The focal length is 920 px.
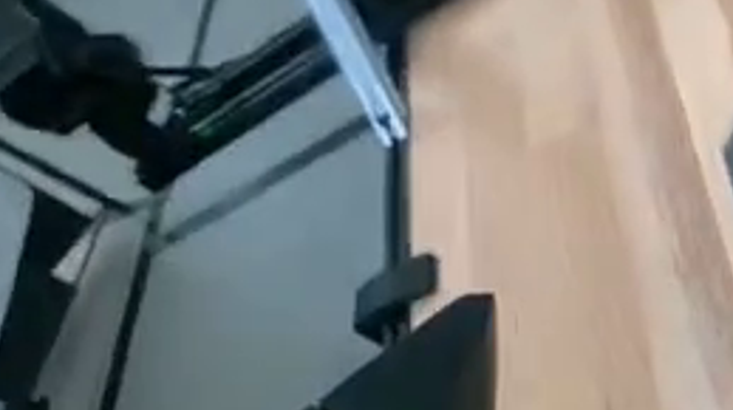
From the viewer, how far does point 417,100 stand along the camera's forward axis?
0.631 metres

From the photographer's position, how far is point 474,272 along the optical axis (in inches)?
19.91

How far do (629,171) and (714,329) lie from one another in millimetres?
109

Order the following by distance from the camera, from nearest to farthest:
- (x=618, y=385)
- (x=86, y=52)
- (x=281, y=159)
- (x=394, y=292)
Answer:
(x=618, y=385) → (x=394, y=292) → (x=86, y=52) → (x=281, y=159)

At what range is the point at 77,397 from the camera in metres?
2.485

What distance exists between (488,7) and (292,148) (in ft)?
6.065

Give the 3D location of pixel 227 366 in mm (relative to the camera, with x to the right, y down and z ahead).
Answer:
(-294, 357, 2150)

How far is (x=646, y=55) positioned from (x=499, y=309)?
0.538 feet

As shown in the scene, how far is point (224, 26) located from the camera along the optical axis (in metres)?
3.055

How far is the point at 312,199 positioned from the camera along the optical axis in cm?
225.5

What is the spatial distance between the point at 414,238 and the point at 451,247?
1.30 inches

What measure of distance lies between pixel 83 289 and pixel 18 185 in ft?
1.115

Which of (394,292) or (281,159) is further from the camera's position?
(281,159)

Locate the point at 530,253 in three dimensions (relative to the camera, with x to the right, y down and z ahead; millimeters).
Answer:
(88, 26, 482)

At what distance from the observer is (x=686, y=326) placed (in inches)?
15.37

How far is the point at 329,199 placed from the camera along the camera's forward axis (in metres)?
2.203

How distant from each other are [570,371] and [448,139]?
0.203m

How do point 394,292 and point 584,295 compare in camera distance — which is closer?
point 584,295

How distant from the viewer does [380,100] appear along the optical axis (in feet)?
2.048

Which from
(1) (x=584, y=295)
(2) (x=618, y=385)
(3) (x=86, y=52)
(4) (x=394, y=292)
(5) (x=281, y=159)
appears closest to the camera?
(2) (x=618, y=385)

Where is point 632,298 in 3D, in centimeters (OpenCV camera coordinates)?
(12.5, 4.4, 42.0)

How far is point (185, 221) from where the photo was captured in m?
2.629
